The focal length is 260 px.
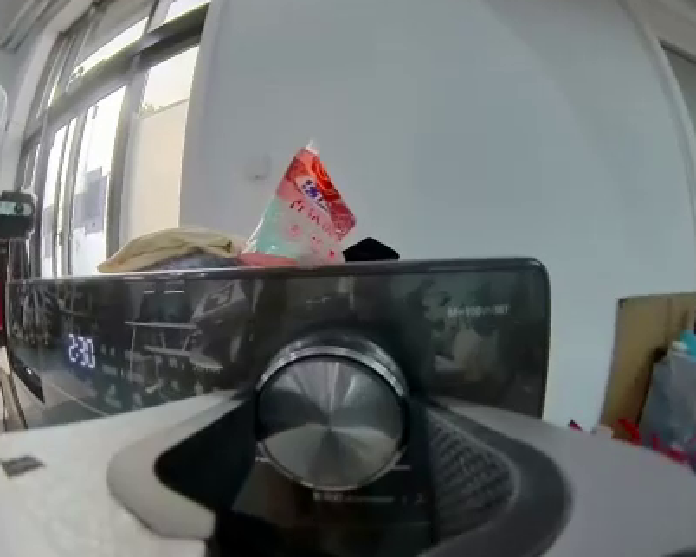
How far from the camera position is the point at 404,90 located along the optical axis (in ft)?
2.628

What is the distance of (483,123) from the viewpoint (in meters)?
0.769

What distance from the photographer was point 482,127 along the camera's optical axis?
2.530ft

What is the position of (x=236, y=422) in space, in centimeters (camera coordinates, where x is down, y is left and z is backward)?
(4.9, 3.7, -7.7)

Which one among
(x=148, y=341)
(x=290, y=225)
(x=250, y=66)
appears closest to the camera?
(x=148, y=341)

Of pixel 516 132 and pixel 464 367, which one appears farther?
pixel 516 132

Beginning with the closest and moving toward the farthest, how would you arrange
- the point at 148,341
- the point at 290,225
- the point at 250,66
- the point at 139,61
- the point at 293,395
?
1. the point at 293,395
2. the point at 148,341
3. the point at 290,225
4. the point at 250,66
5. the point at 139,61

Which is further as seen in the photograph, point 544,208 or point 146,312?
point 544,208

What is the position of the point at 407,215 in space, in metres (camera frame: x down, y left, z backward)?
(-0.207, -0.197, -0.832)

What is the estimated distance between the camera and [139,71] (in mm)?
1307

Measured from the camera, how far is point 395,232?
84.2 cm

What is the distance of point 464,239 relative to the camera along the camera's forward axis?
2.654 ft

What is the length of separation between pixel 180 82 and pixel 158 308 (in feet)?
6.814

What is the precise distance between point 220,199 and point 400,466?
3.454 feet

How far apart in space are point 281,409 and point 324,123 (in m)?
0.978

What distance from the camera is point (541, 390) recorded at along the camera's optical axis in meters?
0.099

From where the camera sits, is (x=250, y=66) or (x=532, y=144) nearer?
(x=532, y=144)

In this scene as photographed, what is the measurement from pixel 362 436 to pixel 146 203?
6.250 feet

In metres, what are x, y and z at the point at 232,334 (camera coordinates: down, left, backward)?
(0.024, 0.049, -0.105)

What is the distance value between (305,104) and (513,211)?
83.3cm

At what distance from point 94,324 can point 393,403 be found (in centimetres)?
16.3

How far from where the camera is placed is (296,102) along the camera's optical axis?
862mm

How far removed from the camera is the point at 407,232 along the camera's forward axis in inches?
32.90
